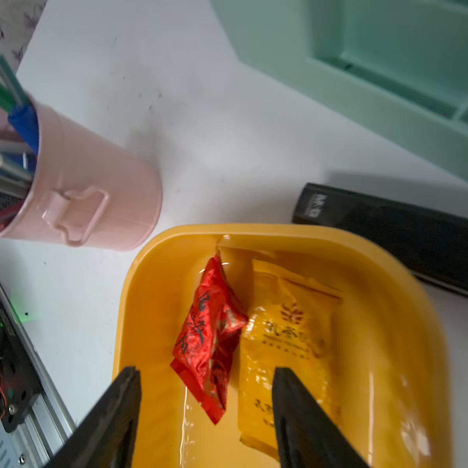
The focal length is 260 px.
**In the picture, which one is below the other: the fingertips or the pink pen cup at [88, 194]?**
the fingertips

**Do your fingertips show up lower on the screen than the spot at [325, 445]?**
no

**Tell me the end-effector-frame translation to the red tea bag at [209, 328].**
right by 0.6 centimeters / down by 3.1 centimeters / forward by 5.5 centimeters

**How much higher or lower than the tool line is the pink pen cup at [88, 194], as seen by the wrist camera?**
up by 3.2 centimeters

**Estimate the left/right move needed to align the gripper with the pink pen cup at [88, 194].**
left by 7.3 centimeters

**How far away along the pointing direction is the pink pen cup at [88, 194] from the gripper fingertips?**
around 10.0 centimeters

